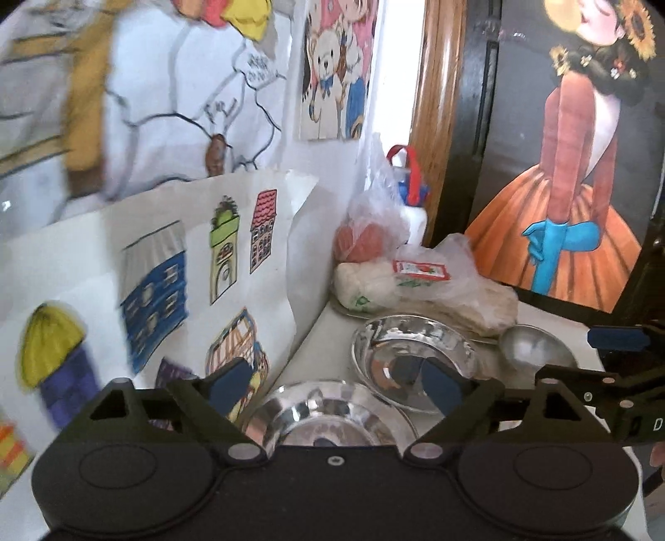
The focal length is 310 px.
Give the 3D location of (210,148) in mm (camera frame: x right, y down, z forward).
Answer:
(-69, -76, 151)

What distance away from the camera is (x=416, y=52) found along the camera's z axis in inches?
17.06

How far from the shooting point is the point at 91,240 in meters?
0.09

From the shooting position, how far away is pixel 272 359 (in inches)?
11.65

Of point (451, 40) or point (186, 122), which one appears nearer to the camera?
point (186, 122)

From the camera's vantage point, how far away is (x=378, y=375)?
0.34m

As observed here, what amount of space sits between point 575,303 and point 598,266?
144mm

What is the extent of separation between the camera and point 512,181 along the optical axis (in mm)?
679

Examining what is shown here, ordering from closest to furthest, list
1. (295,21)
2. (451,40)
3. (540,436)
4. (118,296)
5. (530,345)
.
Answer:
(540,436)
(118,296)
(295,21)
(530,345)
(451,40)

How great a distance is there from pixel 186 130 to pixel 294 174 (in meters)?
0.12

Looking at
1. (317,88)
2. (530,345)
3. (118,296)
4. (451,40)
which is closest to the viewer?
(118,296)

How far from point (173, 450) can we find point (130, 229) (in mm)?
100

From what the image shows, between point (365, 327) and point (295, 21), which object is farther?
point (365, 327)

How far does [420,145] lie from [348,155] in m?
0.18

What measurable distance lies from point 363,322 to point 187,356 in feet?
0.98

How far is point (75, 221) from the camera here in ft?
0.27

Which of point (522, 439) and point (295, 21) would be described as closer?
point (522, 439)

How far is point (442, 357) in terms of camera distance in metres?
0.37

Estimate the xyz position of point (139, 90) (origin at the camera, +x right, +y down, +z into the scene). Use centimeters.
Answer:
(-8.2, -8.2, 9.1)

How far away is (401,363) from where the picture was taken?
36.6 cm

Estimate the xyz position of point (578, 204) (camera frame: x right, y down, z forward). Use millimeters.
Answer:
(666, -225, 636)

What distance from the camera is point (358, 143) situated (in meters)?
0.45

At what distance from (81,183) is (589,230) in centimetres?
100.5
